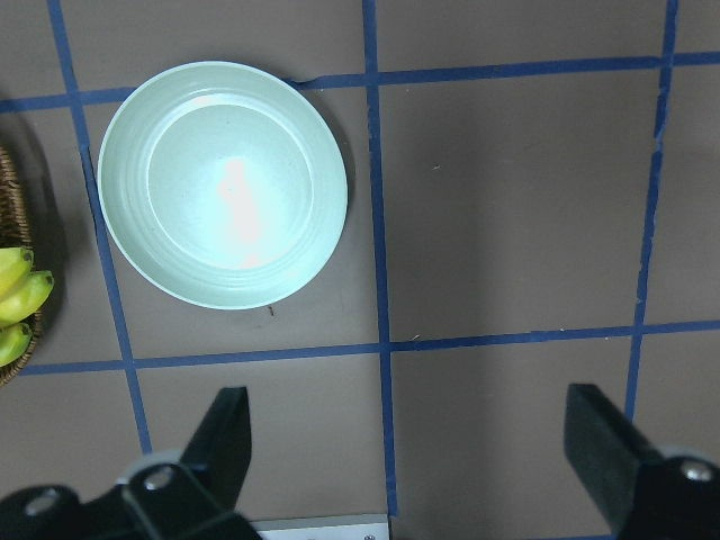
closest between point 303,507 and point 401,39: Point 401,39
point 191,358 depth: 49 centimetres
point 306,115 → point 303,507 length: 39 centimetres
nearer of point 367,387 and point 306,115: Point 306,115
